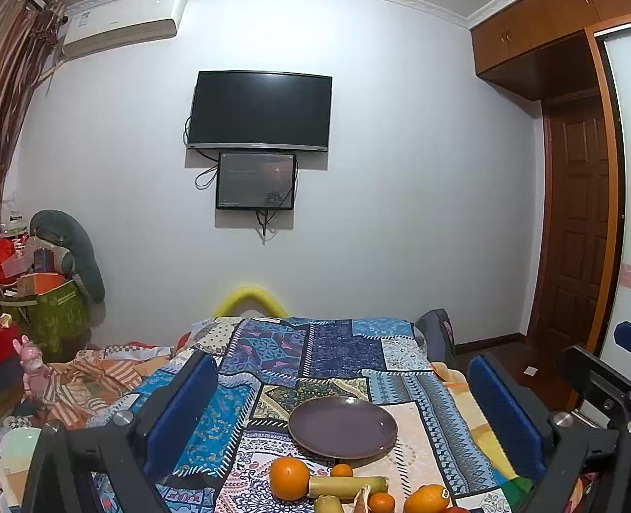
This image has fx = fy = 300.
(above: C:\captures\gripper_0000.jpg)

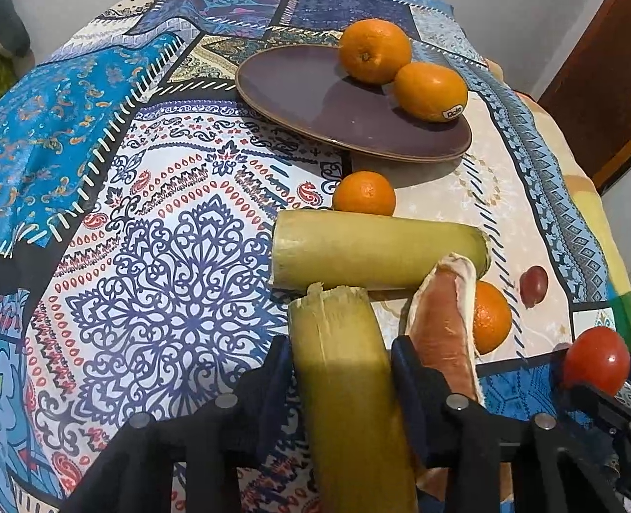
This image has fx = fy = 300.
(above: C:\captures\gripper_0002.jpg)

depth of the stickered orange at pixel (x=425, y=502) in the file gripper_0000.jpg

The depth of the stickered orange at pixel (x=425, y=502) in the file gripper_0000.jpg is 0.26 m.

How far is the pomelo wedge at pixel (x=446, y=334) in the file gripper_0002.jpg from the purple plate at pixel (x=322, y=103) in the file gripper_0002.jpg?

A straight line from the pomelo wedge at pixel (x=446, y=334) in the file gripper_0002.jpg to the purple plate at pixel (x=322, y=103) in the file gripper_0002.jpg would be 0.19 m long.

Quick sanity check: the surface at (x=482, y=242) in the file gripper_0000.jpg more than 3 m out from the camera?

No

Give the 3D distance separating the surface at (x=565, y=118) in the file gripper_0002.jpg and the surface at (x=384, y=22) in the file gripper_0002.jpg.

The estimated distance from the surface at (x=384, y=22) in the file gripper_0002.jpg to the surface at (x=565, y=118) in the file gripper_0002.jpg is 2.01 m.

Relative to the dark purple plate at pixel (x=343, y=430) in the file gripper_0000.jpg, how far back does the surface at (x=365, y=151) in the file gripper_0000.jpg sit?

From the camera, the surface at (x=365, y=151) in the file gripper_0000.jpg is more distant than the dark purple plate at pixel (x=343, y=430) in the file gripper_0000.jpg by 1.10 m.

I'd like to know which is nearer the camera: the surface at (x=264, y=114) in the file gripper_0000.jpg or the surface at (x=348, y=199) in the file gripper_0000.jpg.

Depth-wise, of the surface at (x=264, y=114) in the file gripper_0000.jpg and the surface at (x=348, y=199) in the file gripper_0000.jpg, the nearer is the surface at (x=264, y=114) in the file gripper_0000.jpg.

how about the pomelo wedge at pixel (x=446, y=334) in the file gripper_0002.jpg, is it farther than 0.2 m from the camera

No

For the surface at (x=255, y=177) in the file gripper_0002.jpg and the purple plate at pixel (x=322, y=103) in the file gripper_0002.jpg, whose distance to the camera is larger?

Comparing how far the surface at (x=255, y=177) in the file gripper_0002.jpg and the purple plate at pixel (x=322, y=103) in the file gripper_0002.jpg are from the camera, the farther is the purple plate at pixel (x=322, y=103) in the file gripper_0002.jpg.

